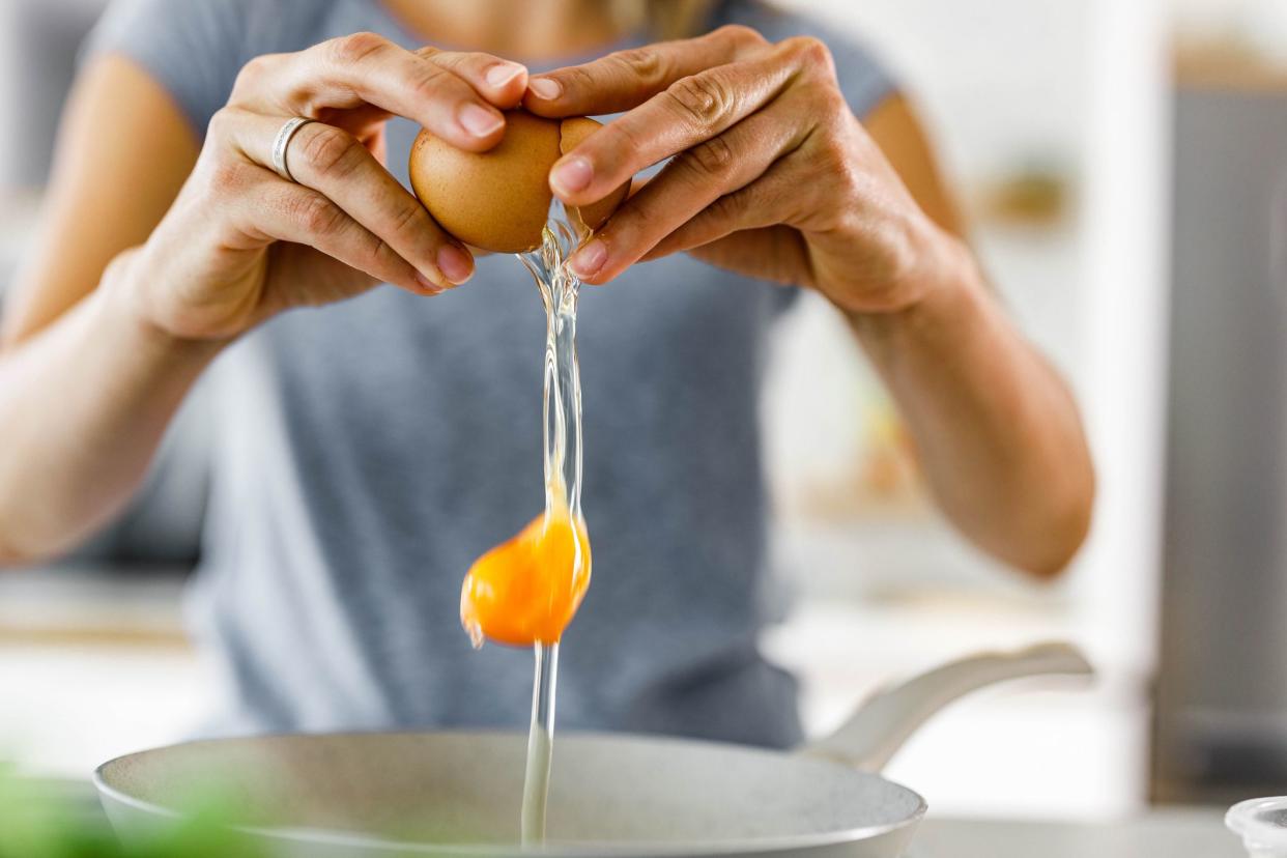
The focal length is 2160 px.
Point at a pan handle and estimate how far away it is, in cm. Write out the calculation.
Position in the image: (935, 694)
Edge pixels: (806, 754), (1068, 644)
Size in the image = √((1068 - 806)² + (754 - 644)²) = 284 px
Physical size ≈ 8.9 cm
Distance from the camera = focal length · physical size / size in the image = 2160 · 8.9 / 284 = 67.7 cm
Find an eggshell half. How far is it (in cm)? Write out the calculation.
Position in the image: (503, 181)
Edge pixels: (412, 190), (628, 181)
Size in the image = √((628 - 412)² + (190 - 181)²) = 216 px
Physical size ≈ 6.1 cm
Distance from the camera = focal length · physical size / size in the image = 2160 · 6.1 / 216 = 61.0 cm
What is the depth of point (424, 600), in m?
0.914
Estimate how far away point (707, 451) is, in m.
0.938
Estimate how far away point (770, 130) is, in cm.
62.1
